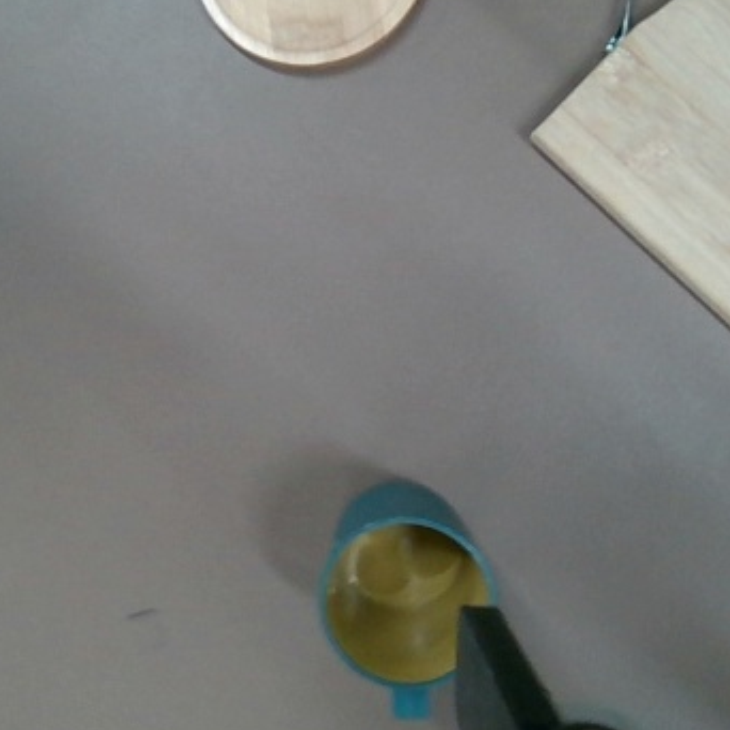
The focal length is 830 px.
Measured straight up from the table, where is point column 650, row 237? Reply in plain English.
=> Its height is 1.6 centimeters.
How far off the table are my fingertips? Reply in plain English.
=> I'd estimate 32.4 centimeters.
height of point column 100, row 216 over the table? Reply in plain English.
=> Its height is 0.0 centimeters.
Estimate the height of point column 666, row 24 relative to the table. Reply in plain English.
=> Its height is 1.7 centimeters.
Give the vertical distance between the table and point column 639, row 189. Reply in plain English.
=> It's 1.6 centimeters up.
